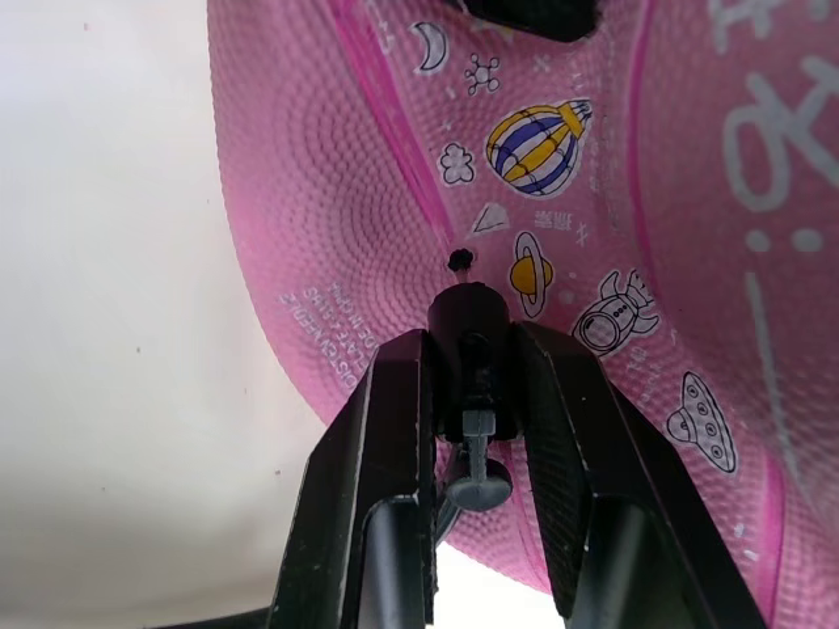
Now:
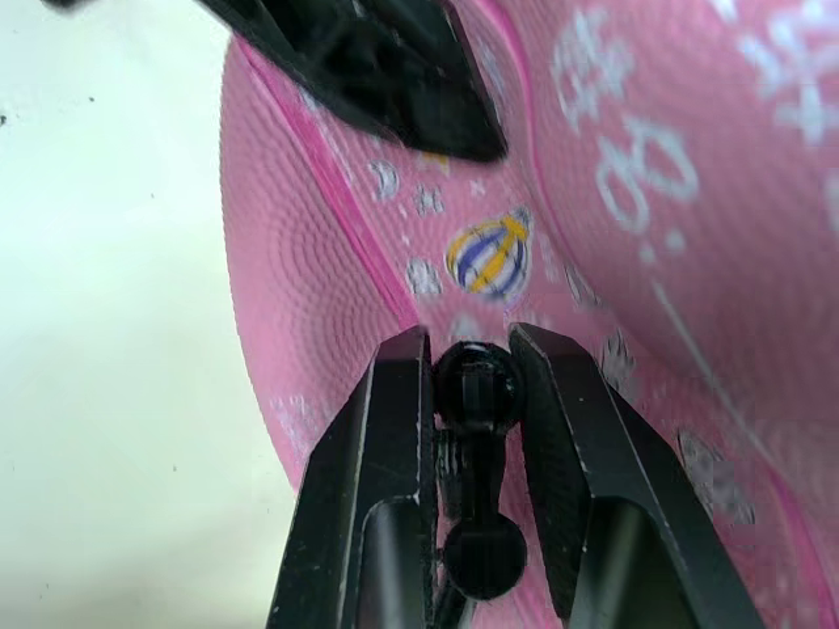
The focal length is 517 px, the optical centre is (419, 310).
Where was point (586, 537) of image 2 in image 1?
on the gripper
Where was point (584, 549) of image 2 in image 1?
on the gripper
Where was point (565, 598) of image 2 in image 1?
on the gripper
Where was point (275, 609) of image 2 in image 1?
on the gripper
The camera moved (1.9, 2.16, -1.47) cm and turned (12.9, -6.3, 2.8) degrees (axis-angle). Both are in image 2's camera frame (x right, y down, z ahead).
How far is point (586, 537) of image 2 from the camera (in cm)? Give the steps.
Same point in image 1: it moves with the camera, so can't triangulate
Depth by eye ≈ 6.1 cm
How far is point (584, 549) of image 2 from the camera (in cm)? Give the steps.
Same point in image 1: it moves with the camera, so can't triangulate
Depth by eye ≈ 6.1 cm
